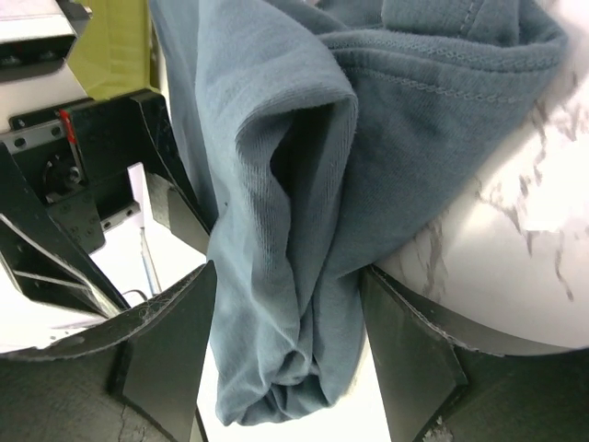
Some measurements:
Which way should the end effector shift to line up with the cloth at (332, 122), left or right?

Right!

